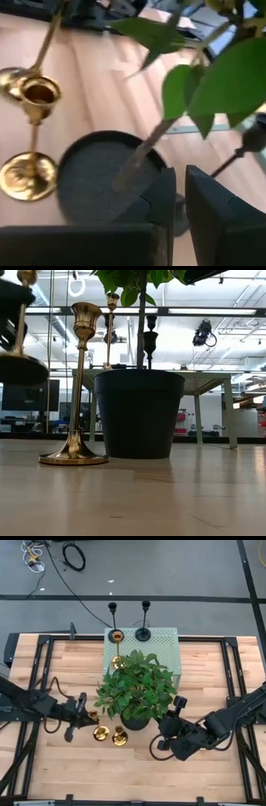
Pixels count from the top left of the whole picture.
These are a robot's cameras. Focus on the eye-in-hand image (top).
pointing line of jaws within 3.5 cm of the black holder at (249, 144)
no

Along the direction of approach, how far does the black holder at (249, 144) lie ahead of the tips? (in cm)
11.0 cm

